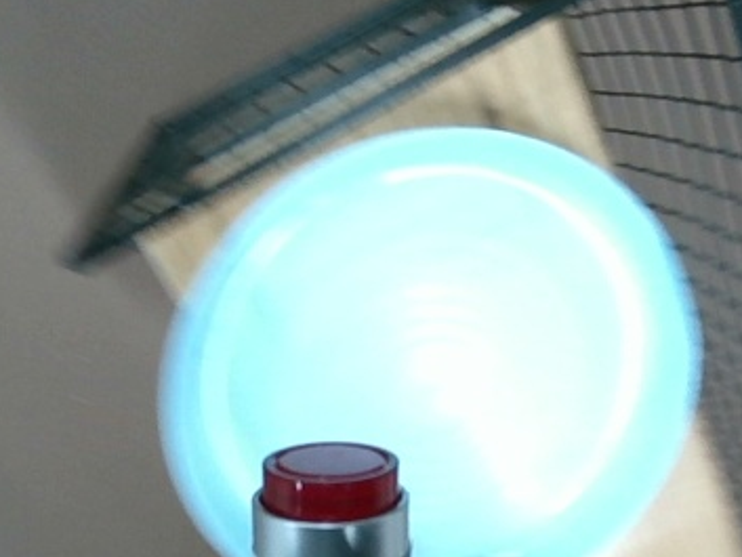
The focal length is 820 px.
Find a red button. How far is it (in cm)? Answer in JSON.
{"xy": [326, 484], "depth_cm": 12.6}
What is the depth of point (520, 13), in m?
0.19
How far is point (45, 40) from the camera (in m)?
0.37
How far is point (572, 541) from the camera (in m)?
0.32
